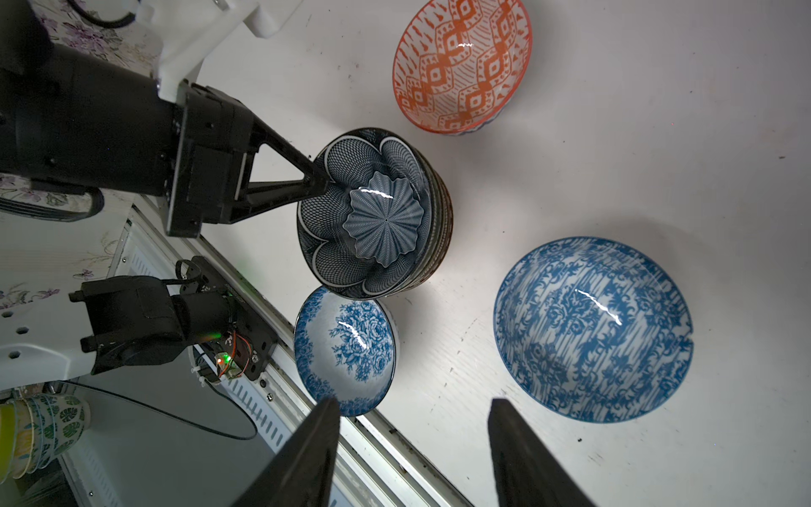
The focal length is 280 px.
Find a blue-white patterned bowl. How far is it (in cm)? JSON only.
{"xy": [592, 328], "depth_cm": 23.1}
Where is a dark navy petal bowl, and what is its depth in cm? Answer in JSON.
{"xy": [372, 220], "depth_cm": 24.8}
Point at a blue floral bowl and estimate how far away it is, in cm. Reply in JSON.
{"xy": [346, 347], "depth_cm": 31.8}
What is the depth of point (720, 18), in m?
0.215
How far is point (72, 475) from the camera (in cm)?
57.2
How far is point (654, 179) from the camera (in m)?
0.226
